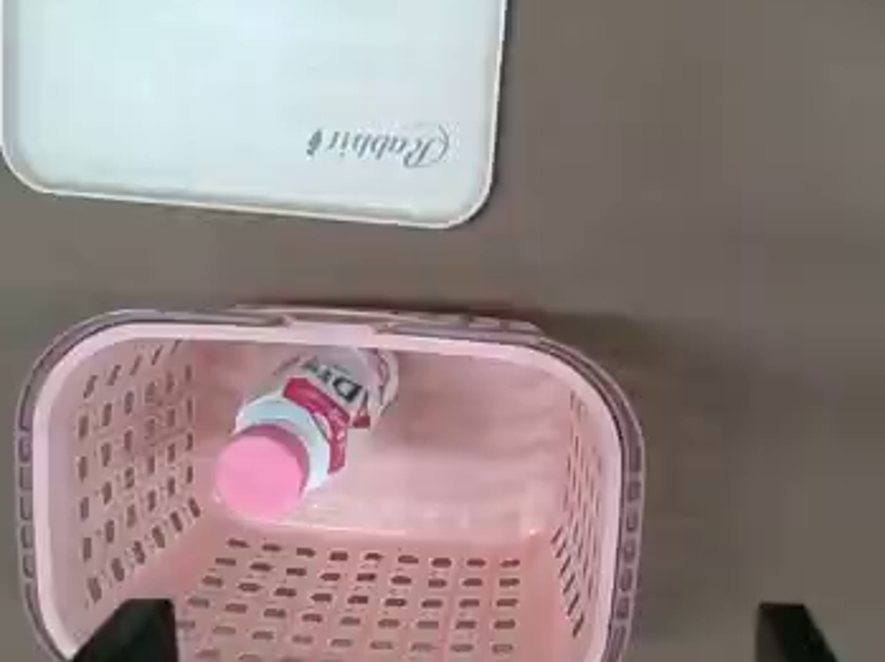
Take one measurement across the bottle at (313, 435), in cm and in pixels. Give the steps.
True size ≈ 5.3 cm
Edge pixels: (267, 389), (344, 466)
Size in pixels = √((344 − 267)² + (466 − 389)²) = 109 px
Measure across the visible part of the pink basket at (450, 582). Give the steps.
True size ≈ 29.8 cm
Edge pixels: (18, 487), (638, 533)
Size in pixels = √((638 − 18)² + (533 − 487)²) = 622 px
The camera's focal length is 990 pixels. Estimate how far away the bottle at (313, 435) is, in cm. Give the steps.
Depth = focal length × true size ÷ size in pixels = 990 × 5.3 ÷ 109 = 48.1 cm
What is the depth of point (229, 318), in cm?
46.7
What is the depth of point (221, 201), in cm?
61.8
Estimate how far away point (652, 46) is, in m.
0.60
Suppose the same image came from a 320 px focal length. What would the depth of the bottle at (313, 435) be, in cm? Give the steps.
Depth = focal length × true size ÷ size in pixels = 320 × 5.3 ÷ 109 = 15.6 cm
